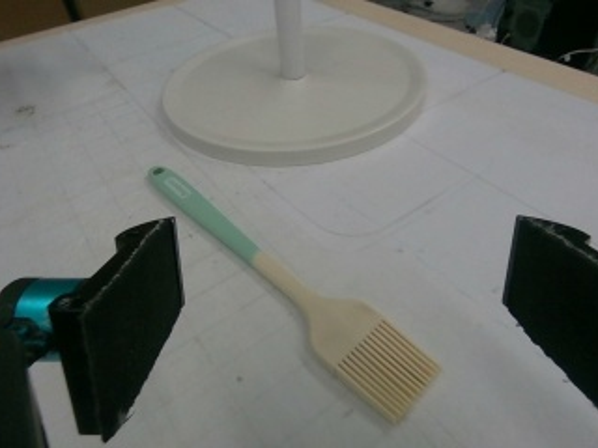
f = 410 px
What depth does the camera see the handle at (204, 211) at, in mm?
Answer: About 229 millimetres
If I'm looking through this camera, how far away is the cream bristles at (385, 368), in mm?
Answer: About 155 millimetres
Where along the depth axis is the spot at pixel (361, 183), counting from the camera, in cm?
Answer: About 24.2 centimetres
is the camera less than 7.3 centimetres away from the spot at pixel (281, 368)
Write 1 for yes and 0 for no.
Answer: 0
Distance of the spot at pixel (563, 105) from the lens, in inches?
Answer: About 11.3 inches
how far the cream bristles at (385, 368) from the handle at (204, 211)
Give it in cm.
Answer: About 12.9 centimetres
